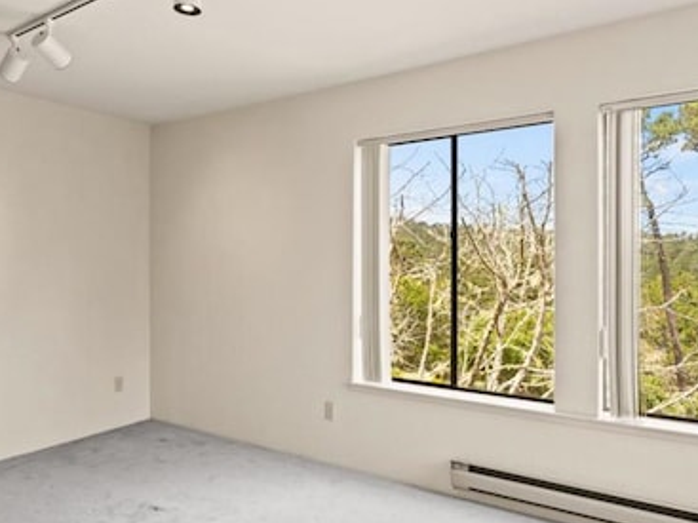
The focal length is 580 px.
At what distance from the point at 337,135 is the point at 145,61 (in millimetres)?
1228

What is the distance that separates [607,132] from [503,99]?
22.3 inches

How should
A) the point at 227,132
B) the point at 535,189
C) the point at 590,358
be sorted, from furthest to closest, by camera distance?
the point at 227,132 → the point at 535,189 → the point at 590,358

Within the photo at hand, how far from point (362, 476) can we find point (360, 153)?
2017 mm

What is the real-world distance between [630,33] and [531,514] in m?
2.41

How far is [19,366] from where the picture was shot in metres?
3.94

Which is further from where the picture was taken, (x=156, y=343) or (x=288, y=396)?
(x=156, y=343)

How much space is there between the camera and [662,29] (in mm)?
2680

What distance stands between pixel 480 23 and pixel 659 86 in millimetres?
868

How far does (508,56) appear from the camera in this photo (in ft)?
10.2

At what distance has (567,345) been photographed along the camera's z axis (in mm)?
2942

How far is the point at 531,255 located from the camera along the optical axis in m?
3.54

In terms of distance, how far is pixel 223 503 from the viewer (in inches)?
123

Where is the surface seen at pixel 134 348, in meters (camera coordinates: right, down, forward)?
(-1.76, 0.72, 4.73)

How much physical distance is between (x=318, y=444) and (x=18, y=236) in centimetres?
248

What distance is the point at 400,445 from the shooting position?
11.4 feet

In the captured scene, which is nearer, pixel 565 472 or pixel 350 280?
pixel 565 472

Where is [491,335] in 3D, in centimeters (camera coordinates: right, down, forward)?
(87, 46, 357)

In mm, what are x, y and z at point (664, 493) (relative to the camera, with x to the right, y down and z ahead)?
(1436, 1056, 2654)

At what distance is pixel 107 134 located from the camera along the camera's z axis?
4521 millimetres

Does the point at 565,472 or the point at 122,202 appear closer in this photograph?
the point at 565,472

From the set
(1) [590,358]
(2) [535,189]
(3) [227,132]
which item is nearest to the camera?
(1) [590,358]

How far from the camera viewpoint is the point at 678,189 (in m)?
2.83
